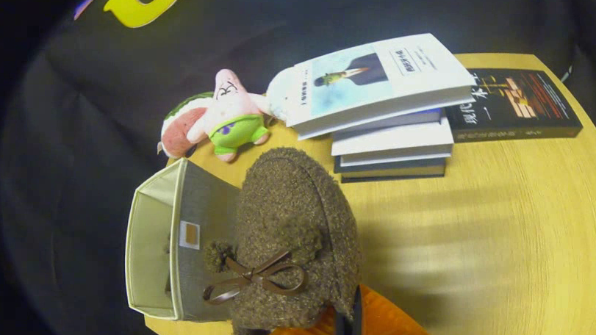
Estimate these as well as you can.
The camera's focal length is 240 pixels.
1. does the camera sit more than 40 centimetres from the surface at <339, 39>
yes
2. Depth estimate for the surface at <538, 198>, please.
20.9 centimetres
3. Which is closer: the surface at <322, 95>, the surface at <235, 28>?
the surface at <322, 95>
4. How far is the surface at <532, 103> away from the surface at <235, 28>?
66.7 centimetres
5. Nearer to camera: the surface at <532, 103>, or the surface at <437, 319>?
the surface at <437, 319>
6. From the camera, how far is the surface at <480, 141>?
30.1 centimetres
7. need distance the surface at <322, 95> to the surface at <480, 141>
26.0 centimetres
